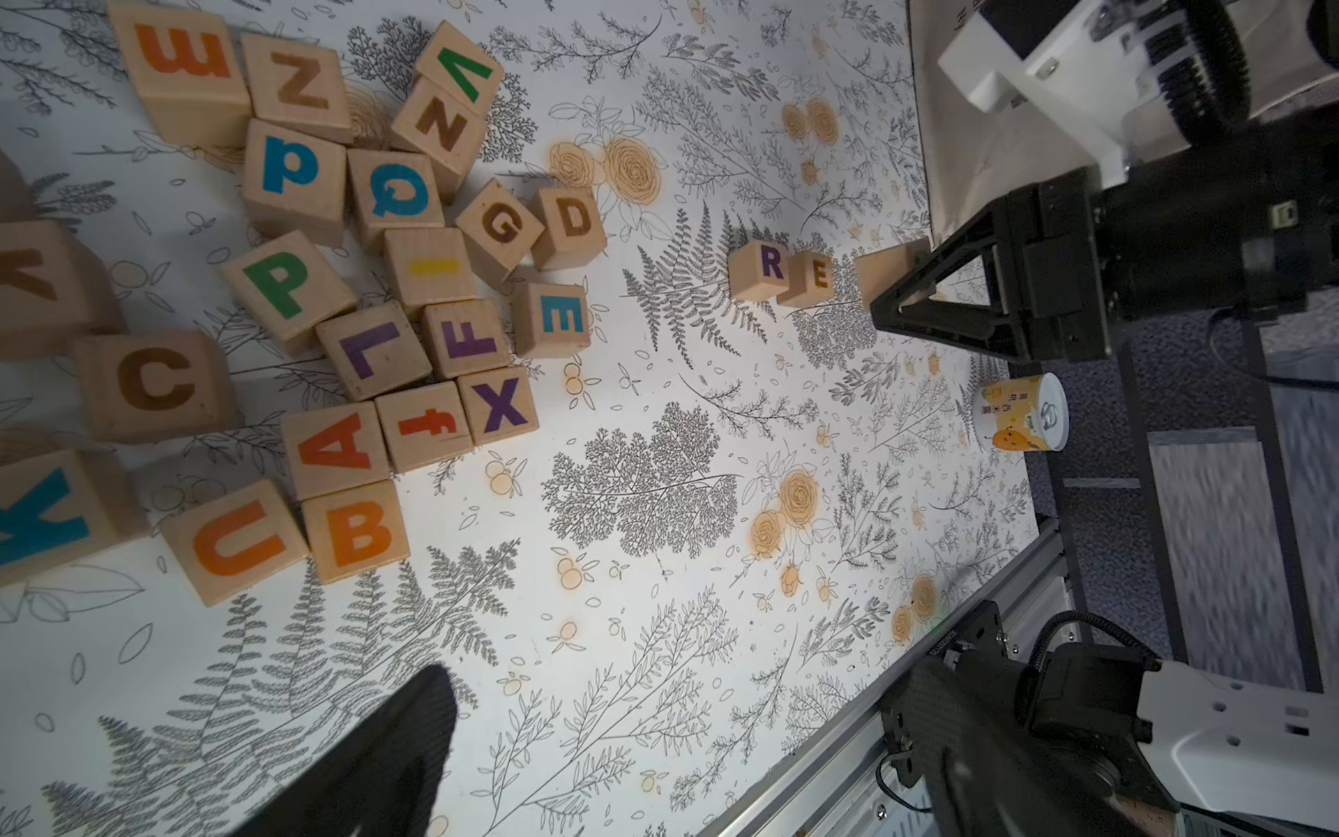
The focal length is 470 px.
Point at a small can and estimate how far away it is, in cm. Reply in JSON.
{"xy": [1023, 420], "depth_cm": 47.2}
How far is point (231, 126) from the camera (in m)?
0.18
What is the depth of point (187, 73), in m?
0.16
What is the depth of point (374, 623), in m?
0.20
